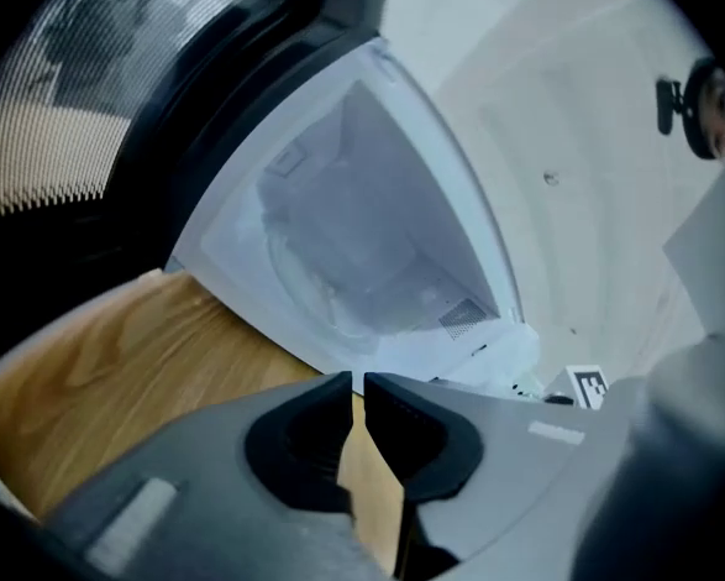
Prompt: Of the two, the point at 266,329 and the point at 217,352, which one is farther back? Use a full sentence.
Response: Of the point at 266,329 and the point at 217,352, the one farther from the camera is the point at 266,329.

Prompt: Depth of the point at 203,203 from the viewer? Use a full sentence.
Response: The distance from the camera to the point at 203,203 is 9 cm.

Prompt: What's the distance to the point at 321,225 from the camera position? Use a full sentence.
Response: The range from the camera to the point at 321,225 is 35 cm.

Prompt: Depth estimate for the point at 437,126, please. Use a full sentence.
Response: The estimated depth of the point at 437,126 from the camera is 10 cm.

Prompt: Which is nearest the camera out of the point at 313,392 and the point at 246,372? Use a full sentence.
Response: Of the point at 313,392 and the point at 246,372, the one in front from the camera's view is the point at 313,392.

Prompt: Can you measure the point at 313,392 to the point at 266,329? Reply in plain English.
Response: Straight-line distance, the point at 313,392 to the point at 266,329: 9 cm.

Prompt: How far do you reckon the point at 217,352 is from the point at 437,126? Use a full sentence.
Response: Measured in 3D, the distance from the point at 217,352 to the point at 437,126 is 23 cm.

